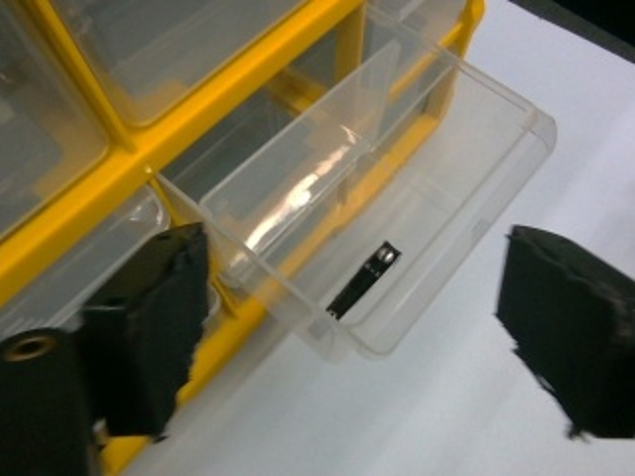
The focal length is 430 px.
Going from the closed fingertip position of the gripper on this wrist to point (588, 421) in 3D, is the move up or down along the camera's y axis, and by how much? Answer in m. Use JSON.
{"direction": "down", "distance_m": 0.024}

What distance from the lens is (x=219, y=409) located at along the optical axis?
0.301 meters

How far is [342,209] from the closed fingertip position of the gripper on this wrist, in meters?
0.231

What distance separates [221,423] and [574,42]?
50.2 cm

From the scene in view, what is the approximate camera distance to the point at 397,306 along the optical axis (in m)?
0.130

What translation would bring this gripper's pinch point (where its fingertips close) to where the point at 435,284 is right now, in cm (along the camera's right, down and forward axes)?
(2.9, 0.7, 2.5)

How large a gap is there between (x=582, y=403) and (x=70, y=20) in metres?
0.134

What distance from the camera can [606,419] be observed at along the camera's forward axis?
7.3cm

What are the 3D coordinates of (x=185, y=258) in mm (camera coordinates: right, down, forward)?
(-26, 4, 86)

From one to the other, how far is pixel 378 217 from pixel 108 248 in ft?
0.840

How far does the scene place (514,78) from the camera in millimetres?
434

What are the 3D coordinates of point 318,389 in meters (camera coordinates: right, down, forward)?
(0.001, 0.108, 0.307)

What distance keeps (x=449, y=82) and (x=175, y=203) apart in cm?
12.6

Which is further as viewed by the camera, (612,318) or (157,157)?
(157,157)

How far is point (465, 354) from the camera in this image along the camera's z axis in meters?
0.319

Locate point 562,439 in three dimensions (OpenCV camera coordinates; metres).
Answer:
(0.169, 0.139, 0.295)

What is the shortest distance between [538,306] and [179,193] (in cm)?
11.3

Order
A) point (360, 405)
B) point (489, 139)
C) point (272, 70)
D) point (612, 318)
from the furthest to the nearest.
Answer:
1. point (360, 405)
2. point (489, 139)
3. point (272, 70)
4. point (612, 318)

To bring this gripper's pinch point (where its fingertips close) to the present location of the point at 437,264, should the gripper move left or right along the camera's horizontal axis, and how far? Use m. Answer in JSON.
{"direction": "right", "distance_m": 0.029}

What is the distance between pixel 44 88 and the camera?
0.370 ft

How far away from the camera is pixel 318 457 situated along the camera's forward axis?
289mm

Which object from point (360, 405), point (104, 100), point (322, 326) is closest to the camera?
point (104, 100)

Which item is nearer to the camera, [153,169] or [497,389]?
[153,169]

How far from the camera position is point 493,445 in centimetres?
29.3

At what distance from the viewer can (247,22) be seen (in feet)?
0.485

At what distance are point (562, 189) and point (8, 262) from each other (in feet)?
1.318

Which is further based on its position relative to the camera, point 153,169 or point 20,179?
point 153,169
